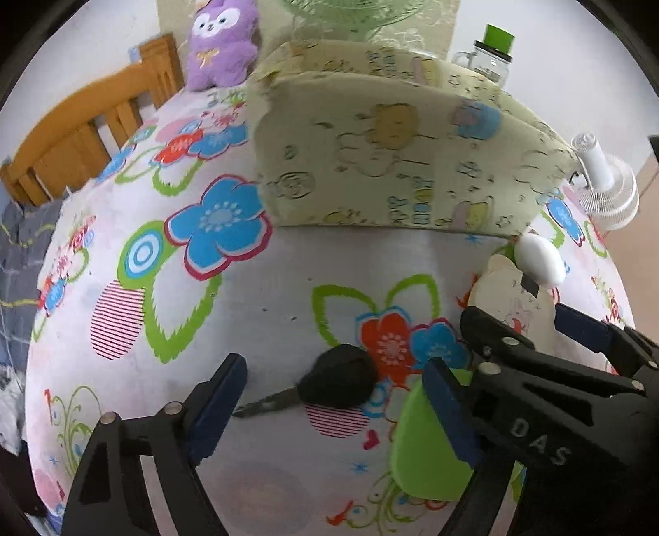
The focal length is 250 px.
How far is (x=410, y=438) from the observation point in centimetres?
10.2

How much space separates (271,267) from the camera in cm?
14.7

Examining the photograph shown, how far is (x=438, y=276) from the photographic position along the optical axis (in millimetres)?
151

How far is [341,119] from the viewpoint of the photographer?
0.09 metres

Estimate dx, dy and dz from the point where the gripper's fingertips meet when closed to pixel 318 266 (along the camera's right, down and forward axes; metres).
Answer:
(-0.008, -0.047, 0.018)

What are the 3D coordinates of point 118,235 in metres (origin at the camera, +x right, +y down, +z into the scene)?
(-0.180, -0.044, 0.153)

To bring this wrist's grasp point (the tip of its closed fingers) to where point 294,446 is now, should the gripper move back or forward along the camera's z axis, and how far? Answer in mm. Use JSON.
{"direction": "back", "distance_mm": 26}

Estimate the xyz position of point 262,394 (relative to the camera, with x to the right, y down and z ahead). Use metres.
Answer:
(-0.035, 0.053, 0.115)

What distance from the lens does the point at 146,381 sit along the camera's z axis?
0.361 feet

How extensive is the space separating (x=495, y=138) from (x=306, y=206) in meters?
0.11

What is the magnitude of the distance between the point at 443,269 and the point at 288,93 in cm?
13.4

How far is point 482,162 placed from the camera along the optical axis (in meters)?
0.10

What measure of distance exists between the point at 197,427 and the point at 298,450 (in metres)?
0.06

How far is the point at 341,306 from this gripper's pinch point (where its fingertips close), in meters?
0.03

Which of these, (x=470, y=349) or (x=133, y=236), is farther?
(x=133, y=236)

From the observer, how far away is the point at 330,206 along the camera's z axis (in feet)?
0.46

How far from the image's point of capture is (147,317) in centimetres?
12.7

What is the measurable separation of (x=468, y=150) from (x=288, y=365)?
14.0 cm

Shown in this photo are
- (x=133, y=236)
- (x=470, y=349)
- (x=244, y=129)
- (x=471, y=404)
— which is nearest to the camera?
(x=471, y=404)

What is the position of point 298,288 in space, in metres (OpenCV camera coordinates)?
(-0.019, 0.000, 0.142)

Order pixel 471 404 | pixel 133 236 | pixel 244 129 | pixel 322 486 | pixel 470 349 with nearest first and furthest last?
pixel 471 404, pixel 322 486, pixel 470 349, pixel 133 236, pixel 244 129

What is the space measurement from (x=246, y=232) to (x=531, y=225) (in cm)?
25.2

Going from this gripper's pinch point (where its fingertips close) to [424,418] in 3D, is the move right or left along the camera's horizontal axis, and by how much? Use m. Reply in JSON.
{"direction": "right", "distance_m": 0.045}

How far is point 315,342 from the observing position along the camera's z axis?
12.9 cm

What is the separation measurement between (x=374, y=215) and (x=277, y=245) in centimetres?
6.2

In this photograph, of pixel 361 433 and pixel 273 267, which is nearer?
pixel 361 433

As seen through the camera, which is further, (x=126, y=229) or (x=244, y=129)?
(x=244, y=129)
